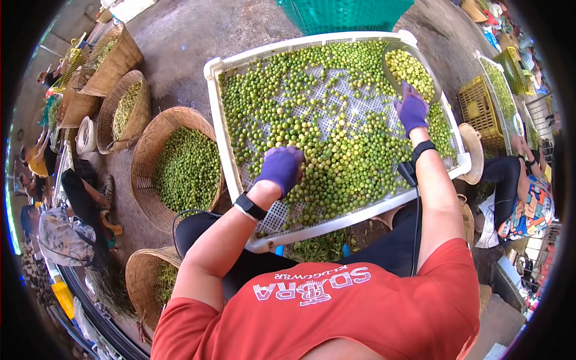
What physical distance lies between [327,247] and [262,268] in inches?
12.02

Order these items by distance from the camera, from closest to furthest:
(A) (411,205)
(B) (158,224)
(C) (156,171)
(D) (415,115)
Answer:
1. (D) (415,115)
2. (A) (411,205)
3. (B) (158,224)
4. (C) (156,171)

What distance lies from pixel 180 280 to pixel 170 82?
114.9cm

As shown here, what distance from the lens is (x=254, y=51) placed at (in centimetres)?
47.7

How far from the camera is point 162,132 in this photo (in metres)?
0.761

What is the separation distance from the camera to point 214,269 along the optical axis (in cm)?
27.9

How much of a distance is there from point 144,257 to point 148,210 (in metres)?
0.240

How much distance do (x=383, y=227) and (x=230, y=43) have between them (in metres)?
1.327

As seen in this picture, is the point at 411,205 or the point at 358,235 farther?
the point at 358,235

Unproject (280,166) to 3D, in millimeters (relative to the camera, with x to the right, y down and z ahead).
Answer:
(-12, -20, 371)

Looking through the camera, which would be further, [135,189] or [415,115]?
[135,189]

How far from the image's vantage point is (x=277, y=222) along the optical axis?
1.579 ft

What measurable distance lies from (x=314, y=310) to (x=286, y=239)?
10.42 inches

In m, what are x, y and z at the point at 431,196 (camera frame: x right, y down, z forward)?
(0.287, 0.041, 0.280)

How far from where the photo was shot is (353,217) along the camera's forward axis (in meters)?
0.444

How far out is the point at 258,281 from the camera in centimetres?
25.3

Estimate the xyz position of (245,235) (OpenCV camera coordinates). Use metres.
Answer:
(-0.079, 0.114, 0.339)

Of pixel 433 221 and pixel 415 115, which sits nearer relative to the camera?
pixel 433 221

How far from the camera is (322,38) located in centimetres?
48.7

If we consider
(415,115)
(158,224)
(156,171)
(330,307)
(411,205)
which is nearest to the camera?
(330,307)

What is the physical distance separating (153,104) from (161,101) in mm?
69

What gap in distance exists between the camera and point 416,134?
1.137 ft

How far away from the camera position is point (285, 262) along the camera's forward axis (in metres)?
0.618
